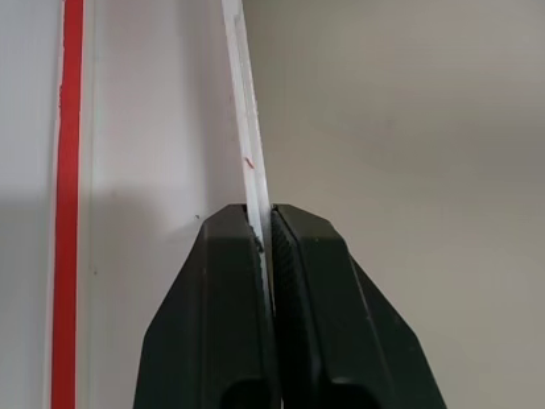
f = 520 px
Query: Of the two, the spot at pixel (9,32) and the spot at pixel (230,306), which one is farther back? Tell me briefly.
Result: Looks like the spot at pixel (9,32).
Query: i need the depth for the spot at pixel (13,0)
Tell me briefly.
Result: That's 130 mm.
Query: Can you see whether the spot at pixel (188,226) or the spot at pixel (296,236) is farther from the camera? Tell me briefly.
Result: the spot at pixel (188,226)
